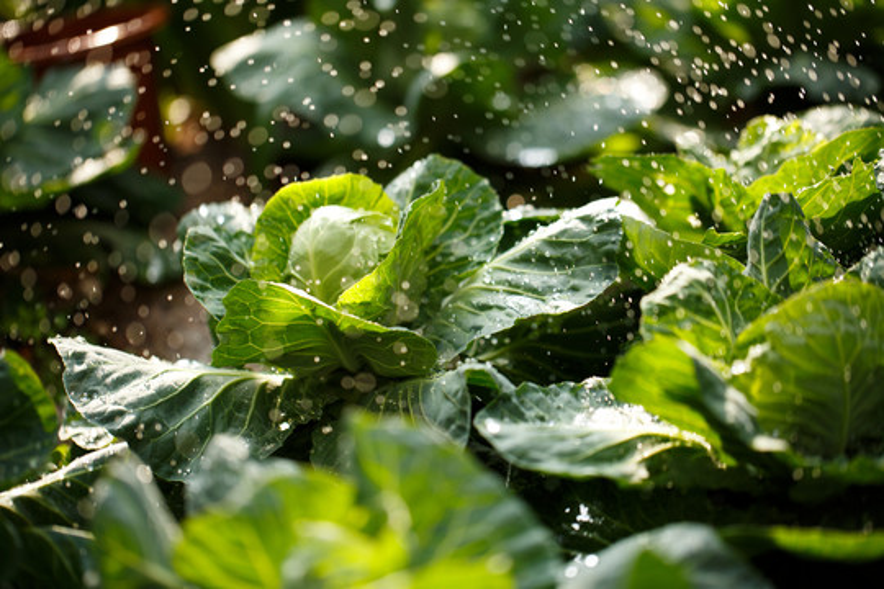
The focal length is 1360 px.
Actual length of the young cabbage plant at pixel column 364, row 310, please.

I'd guess 47.0 cm.

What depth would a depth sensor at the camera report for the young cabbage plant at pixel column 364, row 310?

The camera is 93.9 cm from the young cabbage plant at pixel column 364, row 310.

